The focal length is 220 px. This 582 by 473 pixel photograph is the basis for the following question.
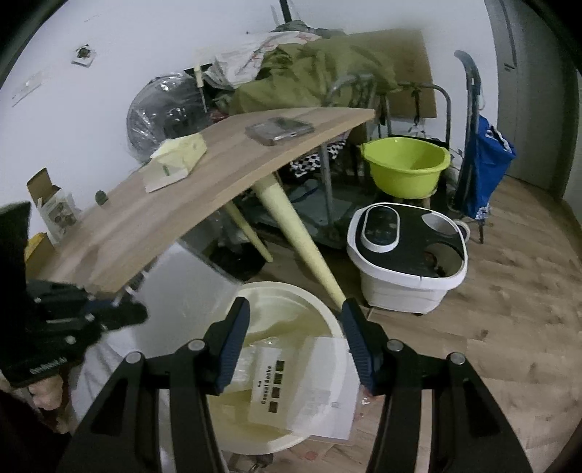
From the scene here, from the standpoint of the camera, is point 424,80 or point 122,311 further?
point 424,80

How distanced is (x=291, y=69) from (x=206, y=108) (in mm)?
456

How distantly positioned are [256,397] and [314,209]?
0.927m

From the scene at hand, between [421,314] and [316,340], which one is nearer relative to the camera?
[316,340]

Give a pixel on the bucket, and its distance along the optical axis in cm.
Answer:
(291, 295), 29.1 cm

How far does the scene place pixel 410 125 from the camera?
1.366 m

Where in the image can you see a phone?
(278,127)

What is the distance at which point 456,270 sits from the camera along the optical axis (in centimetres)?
55.9

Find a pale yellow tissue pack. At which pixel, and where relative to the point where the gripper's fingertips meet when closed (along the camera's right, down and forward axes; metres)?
(175,164), offset (-0.182, -0.156, 0.159)

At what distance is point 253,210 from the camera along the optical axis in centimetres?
126.8

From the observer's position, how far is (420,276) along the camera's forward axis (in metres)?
0.523

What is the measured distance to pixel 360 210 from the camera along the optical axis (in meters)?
0.760

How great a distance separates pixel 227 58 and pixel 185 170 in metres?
0.754

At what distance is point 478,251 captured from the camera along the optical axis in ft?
2.820

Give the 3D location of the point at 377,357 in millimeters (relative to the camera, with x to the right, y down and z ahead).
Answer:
(30, 42, 70)

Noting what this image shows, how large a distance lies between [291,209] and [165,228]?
0.831ft

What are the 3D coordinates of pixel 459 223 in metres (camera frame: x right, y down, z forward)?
(0.830, -0.096, 0.891)

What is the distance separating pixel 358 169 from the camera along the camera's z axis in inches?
55.25

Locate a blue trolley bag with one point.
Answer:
(484, 160)

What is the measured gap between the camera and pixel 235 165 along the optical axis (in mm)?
278

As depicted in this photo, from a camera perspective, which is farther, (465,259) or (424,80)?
(424,80)

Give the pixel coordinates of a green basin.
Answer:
(406,166)
